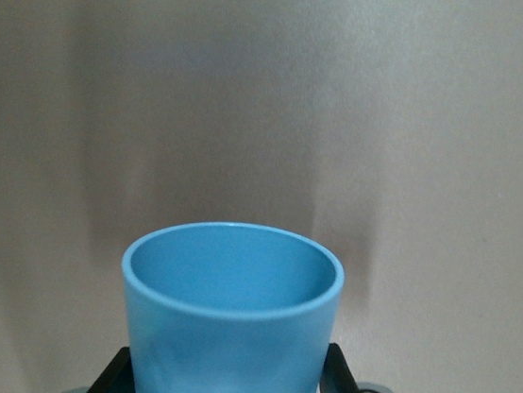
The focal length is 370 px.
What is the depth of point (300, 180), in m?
0.17
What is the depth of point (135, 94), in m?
0.18
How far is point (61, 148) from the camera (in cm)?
18.2
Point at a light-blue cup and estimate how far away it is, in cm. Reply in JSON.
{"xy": [231, 302], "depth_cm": 16.7}
